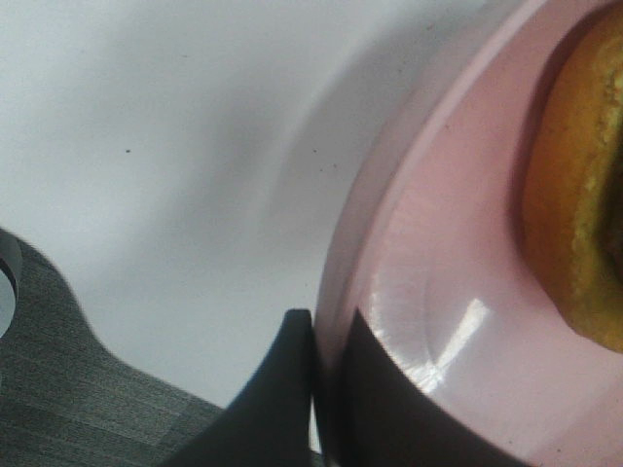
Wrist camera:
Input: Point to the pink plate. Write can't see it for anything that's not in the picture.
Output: <437, 291>
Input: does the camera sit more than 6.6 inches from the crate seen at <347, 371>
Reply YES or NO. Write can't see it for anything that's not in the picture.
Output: can't see it
